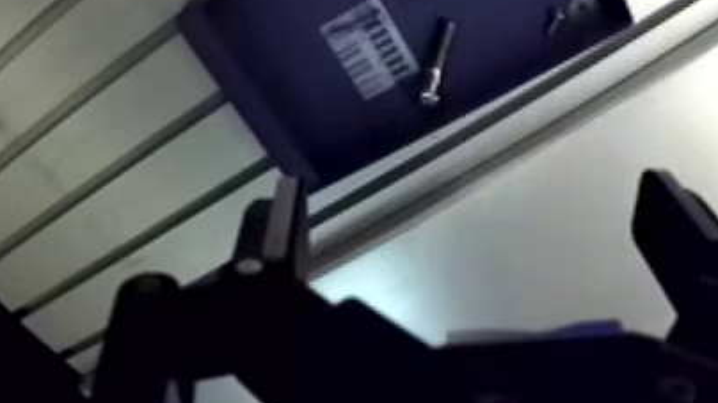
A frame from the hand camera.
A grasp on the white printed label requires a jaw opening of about 3.7 cm.
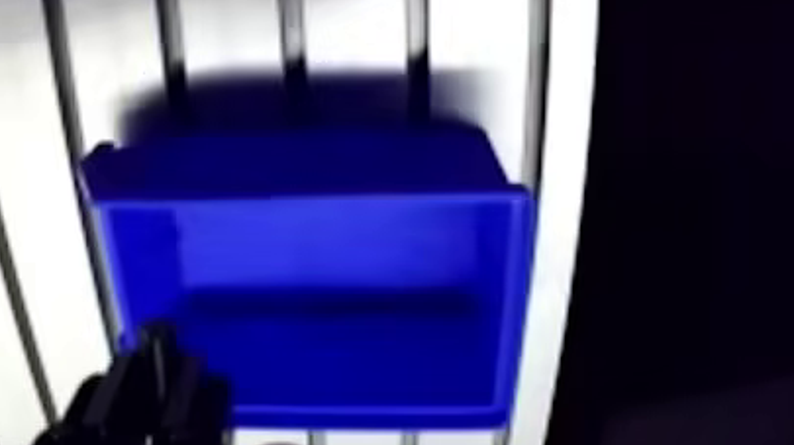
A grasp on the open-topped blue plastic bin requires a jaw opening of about 11.8 cm.
